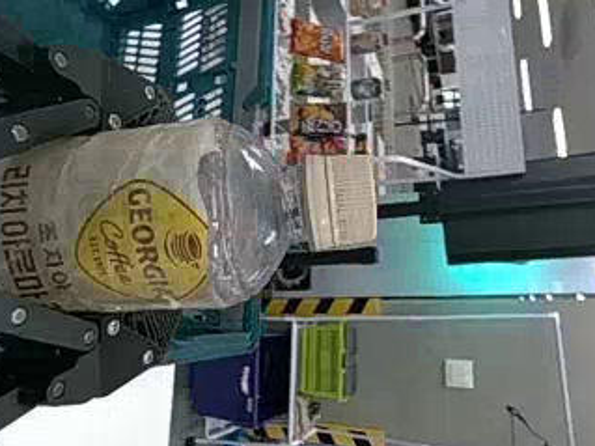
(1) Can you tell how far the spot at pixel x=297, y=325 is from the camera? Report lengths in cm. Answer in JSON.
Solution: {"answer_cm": 189}
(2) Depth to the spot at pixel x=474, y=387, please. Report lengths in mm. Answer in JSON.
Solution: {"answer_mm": 1801}
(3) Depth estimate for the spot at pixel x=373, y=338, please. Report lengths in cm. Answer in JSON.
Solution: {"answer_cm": 204}
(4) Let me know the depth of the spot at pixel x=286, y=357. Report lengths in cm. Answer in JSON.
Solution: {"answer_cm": 198}
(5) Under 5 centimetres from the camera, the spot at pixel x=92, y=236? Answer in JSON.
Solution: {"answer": false}
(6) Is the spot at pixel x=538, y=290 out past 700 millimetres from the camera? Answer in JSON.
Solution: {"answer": true}
